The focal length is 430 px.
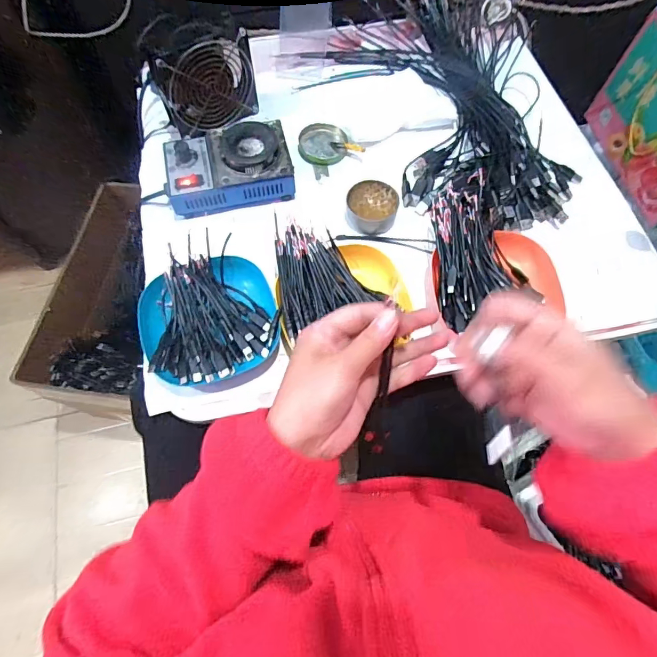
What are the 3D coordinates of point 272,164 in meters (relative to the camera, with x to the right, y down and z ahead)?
(-0.067, -0.197, 0.510)

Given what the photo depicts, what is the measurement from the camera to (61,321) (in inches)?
31.04

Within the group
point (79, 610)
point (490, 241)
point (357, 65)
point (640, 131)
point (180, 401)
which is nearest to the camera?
point (79, 610)

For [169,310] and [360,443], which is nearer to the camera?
[169,310]

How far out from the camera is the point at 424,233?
520mm

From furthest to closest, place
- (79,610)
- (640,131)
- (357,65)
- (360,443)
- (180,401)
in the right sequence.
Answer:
(640,131), (357,65), (360,443), (180,401), (79,610)

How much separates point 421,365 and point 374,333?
0.052 meters

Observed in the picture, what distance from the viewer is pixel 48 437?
101.7 cm

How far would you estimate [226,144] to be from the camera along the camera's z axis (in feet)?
1.645

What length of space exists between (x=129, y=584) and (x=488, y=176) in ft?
1.726

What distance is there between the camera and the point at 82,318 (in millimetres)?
832

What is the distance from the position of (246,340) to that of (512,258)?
0.314m

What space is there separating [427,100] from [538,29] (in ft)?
1.831

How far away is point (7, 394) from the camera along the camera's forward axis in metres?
1.038

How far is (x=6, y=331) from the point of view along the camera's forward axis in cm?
100.0

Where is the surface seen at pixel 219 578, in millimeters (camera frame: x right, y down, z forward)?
(-72, 164, 279)

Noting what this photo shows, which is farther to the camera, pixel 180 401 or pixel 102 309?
pixel 102 309

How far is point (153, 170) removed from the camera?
558 mm

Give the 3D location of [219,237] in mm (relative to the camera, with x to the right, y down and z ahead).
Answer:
(-120, -100, 468)

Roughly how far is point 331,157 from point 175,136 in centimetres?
21.4

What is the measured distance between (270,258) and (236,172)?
0.127 metres

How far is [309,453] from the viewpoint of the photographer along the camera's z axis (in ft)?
0.915

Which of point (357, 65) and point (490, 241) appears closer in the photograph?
point (490, 241)
